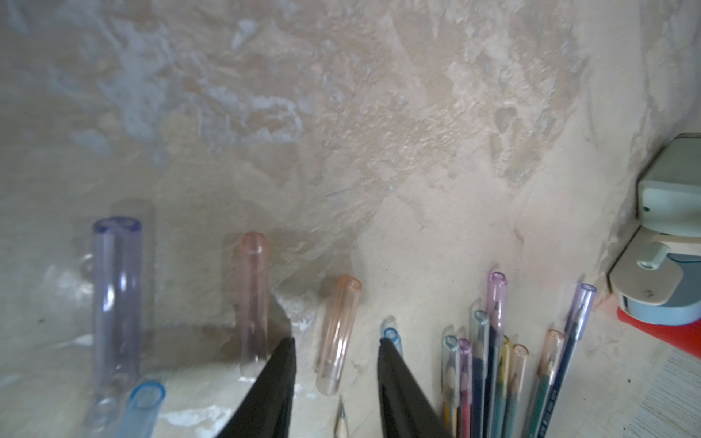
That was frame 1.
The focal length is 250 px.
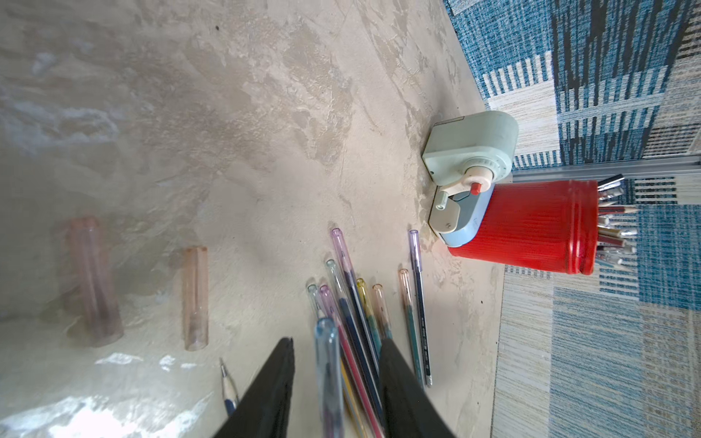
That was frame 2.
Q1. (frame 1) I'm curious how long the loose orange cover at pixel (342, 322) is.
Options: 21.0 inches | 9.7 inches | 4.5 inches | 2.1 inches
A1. 2.1 inches

